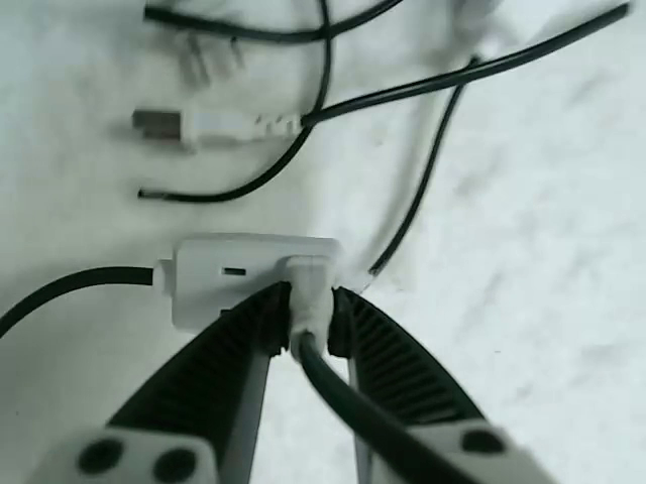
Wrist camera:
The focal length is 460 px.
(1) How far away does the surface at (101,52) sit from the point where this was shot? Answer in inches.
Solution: 6.3 in
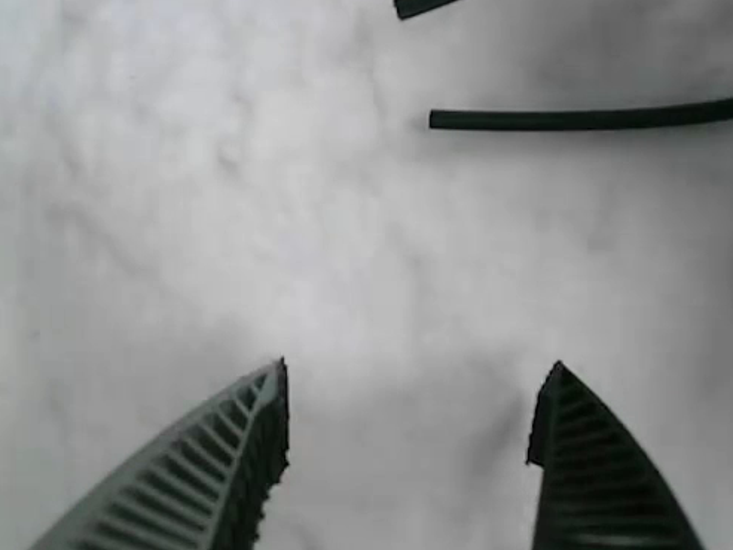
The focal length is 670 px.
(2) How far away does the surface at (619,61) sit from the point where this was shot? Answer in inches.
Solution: 4.8 in
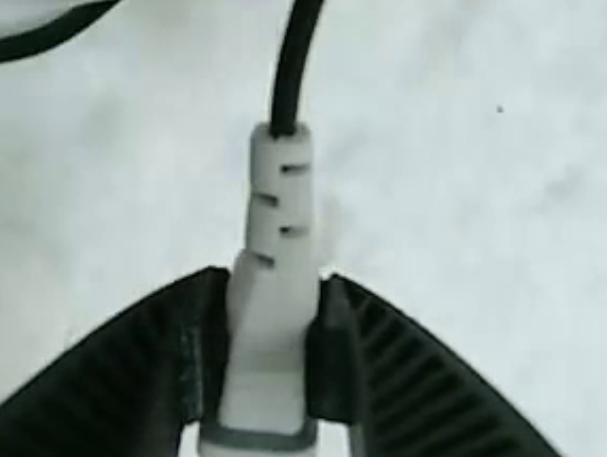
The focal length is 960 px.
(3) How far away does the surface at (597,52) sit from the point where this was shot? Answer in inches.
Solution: 6.8 in
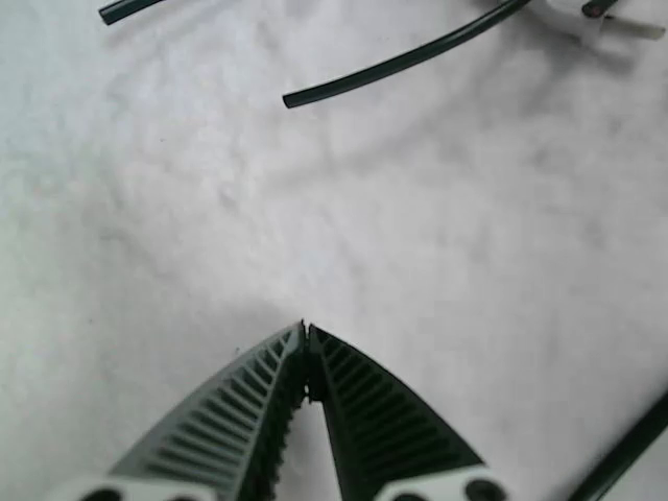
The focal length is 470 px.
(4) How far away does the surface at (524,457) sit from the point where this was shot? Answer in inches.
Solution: 4.6 in
